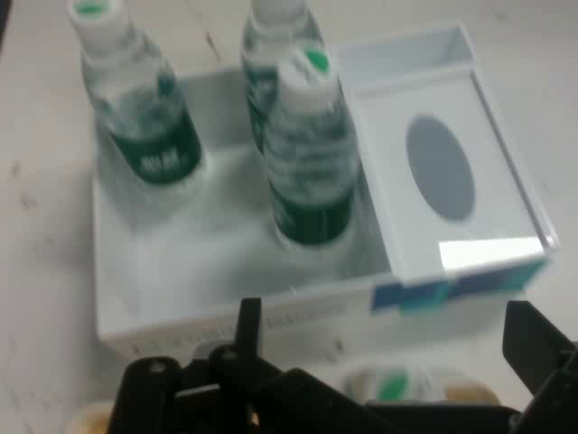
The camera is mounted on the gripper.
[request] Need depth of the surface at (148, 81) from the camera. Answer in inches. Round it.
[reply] 14 in
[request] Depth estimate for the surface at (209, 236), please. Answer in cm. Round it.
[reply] 46 cm
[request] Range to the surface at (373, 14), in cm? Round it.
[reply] 55 cm
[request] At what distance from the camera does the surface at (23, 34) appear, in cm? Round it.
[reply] 57 cm
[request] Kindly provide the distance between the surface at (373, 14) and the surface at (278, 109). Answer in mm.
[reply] 295 mm
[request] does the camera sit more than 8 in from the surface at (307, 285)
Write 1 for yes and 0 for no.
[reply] 1
